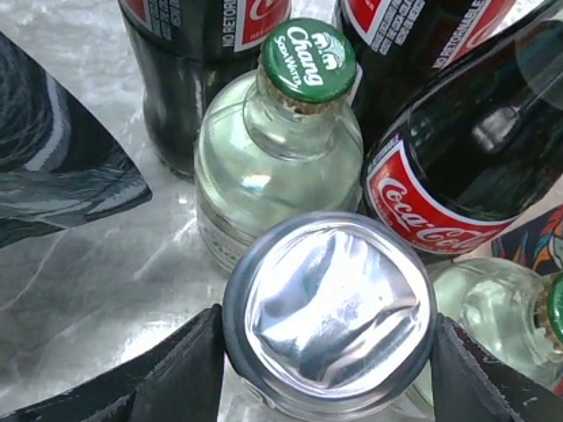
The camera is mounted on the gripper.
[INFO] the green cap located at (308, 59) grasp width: 2.6 cm.
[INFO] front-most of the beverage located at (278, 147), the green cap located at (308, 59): The green cap.
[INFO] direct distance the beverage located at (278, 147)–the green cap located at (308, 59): 3.4 cm.
